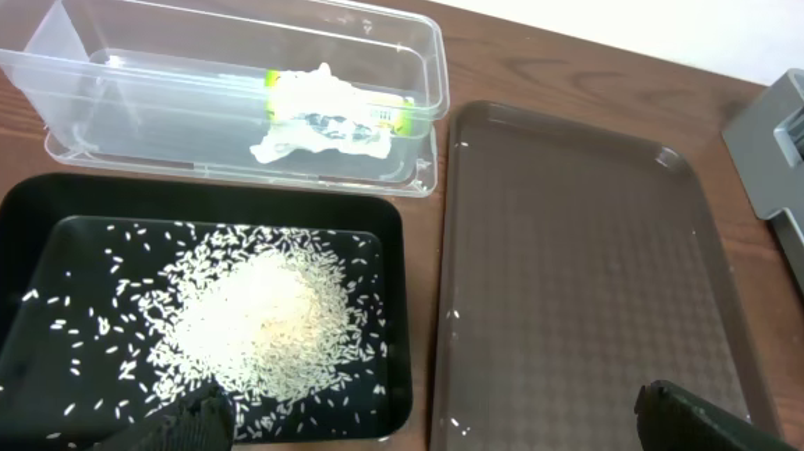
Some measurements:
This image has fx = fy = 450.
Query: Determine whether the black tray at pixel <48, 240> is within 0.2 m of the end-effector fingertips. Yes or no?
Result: no
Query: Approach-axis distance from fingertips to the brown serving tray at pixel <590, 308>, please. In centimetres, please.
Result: ~27.4 cm
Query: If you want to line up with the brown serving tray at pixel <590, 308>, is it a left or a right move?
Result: right
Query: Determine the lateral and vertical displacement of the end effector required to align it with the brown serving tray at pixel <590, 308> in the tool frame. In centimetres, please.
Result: 14.4 cm to the right, then 15.7 cm down
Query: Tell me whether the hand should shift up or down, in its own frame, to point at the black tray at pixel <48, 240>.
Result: down
